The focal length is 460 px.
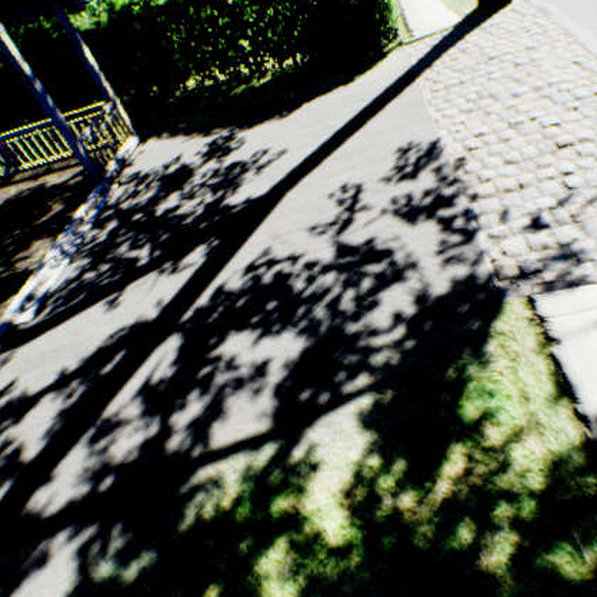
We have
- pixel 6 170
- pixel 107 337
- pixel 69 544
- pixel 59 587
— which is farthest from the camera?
pixel 6 170

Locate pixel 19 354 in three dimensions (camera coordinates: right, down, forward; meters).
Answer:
(-4.35, 0.89, 7.50)

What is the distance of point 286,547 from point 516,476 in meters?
2.09

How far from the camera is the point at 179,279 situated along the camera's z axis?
760 cm

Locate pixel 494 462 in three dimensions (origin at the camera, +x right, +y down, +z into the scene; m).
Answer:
(1.74, 1.44, 3.91)

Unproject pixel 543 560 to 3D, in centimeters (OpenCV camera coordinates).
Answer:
(185, 197, 330)

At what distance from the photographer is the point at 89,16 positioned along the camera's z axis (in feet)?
44.6

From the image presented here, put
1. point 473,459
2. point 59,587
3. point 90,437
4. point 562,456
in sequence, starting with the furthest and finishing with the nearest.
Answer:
point 90,437, point 59,587, point 473,459, point 562,456

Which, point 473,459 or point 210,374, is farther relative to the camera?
point 210,374

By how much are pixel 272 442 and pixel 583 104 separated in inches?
291

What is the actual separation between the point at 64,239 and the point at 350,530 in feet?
27.3

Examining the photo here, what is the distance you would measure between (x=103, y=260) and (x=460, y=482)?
745 centimetres

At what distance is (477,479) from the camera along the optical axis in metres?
3.86

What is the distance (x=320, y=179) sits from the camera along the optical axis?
27.9 feet

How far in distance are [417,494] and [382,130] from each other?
731 centimetres

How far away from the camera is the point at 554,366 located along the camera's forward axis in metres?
4.25

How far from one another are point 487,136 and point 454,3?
8304 mm

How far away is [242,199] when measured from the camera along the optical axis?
350 inches

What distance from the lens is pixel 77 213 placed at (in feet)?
34.0

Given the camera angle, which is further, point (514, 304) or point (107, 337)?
point (107, 337)

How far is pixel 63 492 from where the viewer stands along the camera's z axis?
5.27 meters

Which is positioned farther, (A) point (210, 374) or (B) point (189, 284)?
(B) point (189, 284)

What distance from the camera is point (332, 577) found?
3717 millimetres
